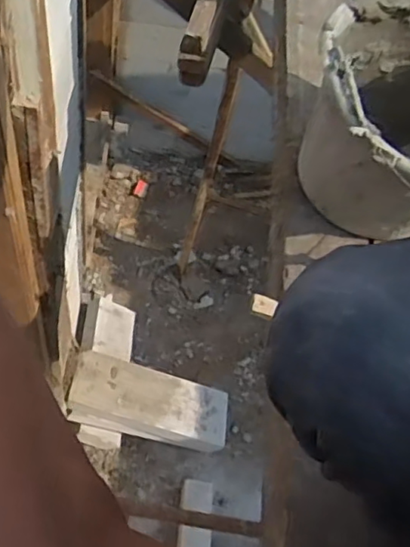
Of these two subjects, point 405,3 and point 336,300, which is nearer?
point 336,300

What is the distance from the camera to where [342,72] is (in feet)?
2.122

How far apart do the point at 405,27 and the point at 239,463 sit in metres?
2.087

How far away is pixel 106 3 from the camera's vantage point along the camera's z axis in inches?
93.43

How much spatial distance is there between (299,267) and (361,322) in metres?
0.487

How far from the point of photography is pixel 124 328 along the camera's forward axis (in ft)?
8.876

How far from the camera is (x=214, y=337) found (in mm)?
2858

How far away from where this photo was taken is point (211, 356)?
2.805m

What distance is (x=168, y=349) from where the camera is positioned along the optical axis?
2.797m

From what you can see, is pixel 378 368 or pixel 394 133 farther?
pixel 394 133

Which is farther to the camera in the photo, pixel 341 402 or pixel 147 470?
pixel 147 470

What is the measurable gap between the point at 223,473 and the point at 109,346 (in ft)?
2.325

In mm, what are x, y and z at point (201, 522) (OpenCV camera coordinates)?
(-11, 281, 703)

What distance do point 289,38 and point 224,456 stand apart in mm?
1966

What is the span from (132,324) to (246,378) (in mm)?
565

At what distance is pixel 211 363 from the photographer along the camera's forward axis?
2.780 metres

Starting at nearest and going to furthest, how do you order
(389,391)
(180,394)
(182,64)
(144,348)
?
(389,391) → (182,64) → (180,394) → (144,348)

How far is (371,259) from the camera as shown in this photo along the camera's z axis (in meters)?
0.322

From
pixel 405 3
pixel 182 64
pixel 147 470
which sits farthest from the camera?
pixel 147 470

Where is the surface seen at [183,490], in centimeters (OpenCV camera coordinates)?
(-9.8, 80.5, 228.1)

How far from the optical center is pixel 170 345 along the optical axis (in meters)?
2.802

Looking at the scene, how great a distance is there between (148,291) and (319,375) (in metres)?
2.652

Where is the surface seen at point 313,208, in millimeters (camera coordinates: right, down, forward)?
(142, -92, 834)
